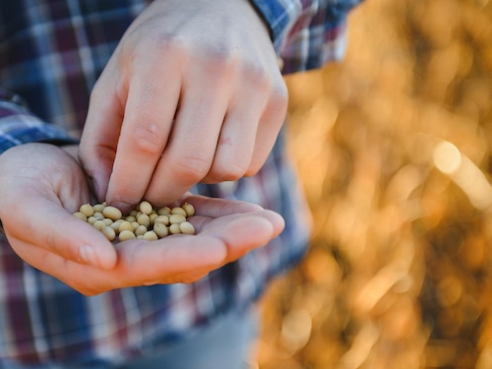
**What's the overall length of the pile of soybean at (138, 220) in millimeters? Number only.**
71

